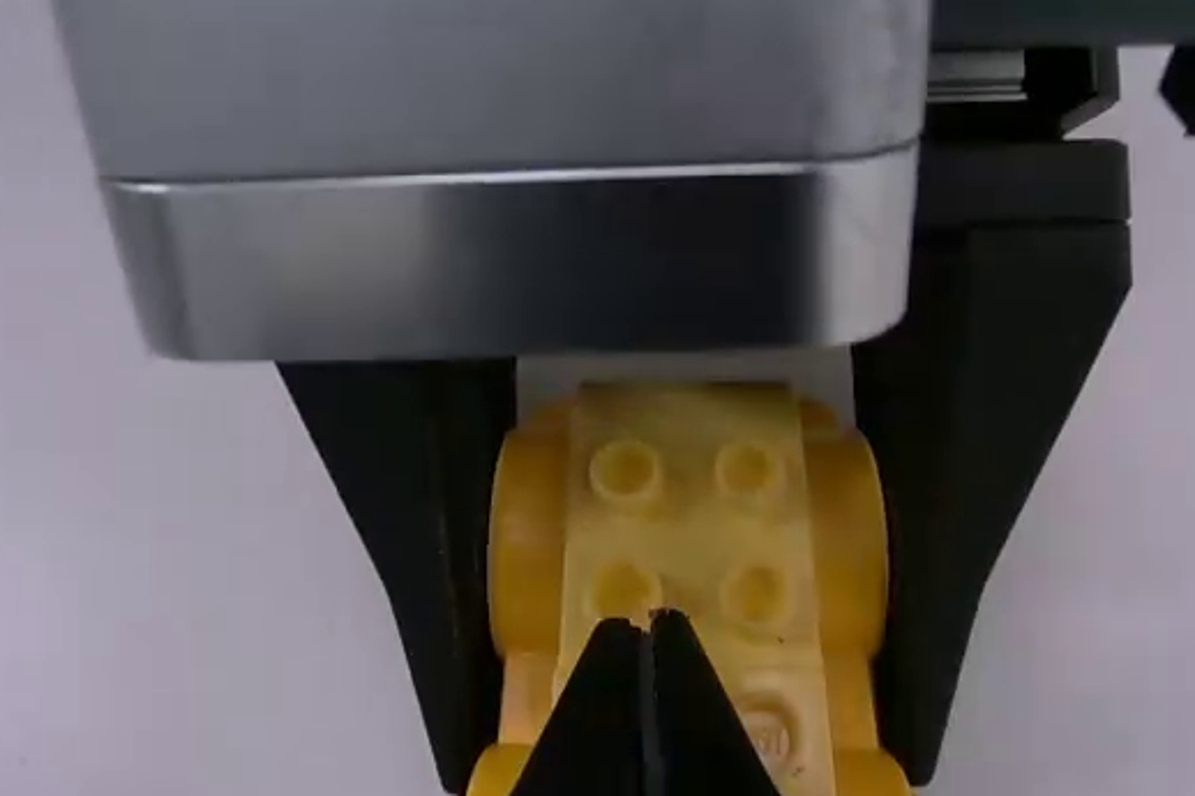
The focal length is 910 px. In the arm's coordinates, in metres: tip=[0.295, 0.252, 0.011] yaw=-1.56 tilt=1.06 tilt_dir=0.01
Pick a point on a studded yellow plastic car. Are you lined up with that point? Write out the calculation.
Studded yellow plastic car: pixel (686, 543)
Going straight down, the gripper lands at: (647, 756)
Offset right in the image ≈ 0.005 m
Offset up in the image ≈ 0.014 m
Image right, in the arm's axes = (cos(yaw), sin(yaw)) = (cos(-1.56), sin(-1.56)) = (0.011, -1.000)
Image up, in the arm's axes = (-sin(yaw), cos(yaw)) = (1.000, 0.011)
Move = offset right · image right + offset up · image up = 0.005 · (0.011, -1.000) + 0.014 · (1.000, 0.011) = (0.014, -0.005) m
New position = tip + move = (0.295, 0.252) + (0.014, -0.005) = (0.309, 0.247) m
Distance to move = √(0.014² + (-0.005)²) = 0.015 m
Lined up (within 0.02 m)? 0.015 < 0.02, so yes
